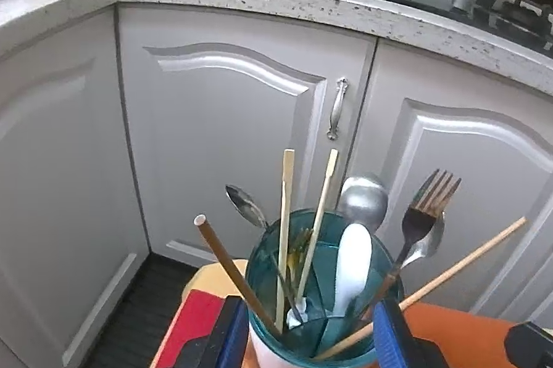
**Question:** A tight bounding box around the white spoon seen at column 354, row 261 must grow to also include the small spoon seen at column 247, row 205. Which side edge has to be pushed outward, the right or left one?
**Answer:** left

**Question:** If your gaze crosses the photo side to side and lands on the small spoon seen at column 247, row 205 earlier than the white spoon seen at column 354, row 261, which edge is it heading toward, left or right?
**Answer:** right

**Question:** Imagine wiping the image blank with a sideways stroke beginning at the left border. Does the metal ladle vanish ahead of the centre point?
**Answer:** no

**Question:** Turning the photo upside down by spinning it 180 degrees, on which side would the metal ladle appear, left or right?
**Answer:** left

